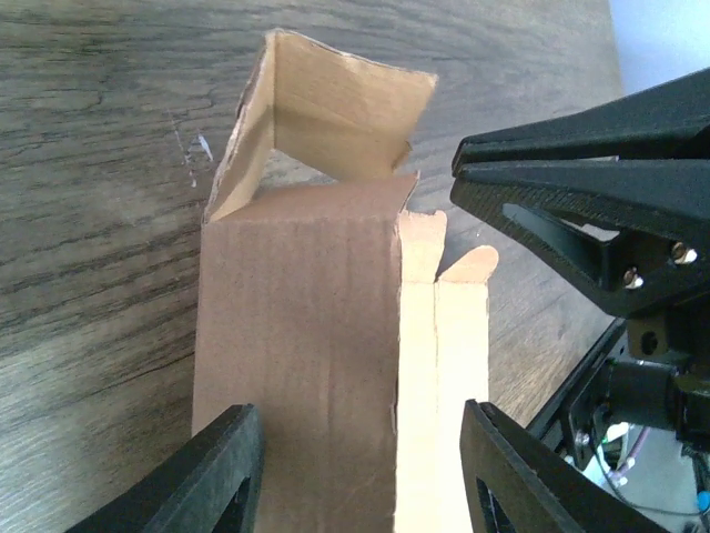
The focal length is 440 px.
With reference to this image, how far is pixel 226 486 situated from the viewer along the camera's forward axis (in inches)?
2.83

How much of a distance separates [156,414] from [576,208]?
166 millimetres

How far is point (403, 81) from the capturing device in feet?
0.388

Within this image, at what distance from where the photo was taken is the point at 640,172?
0.110 meters

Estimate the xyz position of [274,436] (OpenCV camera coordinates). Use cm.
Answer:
(-2.0, 4.0, 10.4)

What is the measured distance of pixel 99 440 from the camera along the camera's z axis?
0.513 feet

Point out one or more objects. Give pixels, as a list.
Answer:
- paper box [298, 333]

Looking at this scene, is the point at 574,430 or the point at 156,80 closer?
the point at 156,80

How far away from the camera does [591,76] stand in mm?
508

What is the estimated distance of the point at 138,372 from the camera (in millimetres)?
166

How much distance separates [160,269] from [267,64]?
0.315 feet

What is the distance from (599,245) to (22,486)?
0.209 metres

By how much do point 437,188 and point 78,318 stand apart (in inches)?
8.83

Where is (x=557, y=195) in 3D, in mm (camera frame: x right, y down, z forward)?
(55, -20, 119)

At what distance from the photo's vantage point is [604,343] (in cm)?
48.4

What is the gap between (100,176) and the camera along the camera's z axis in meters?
0.161

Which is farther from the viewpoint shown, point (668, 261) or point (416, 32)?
point (416, 32)

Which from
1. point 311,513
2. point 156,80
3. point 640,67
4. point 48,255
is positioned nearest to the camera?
point 311,513
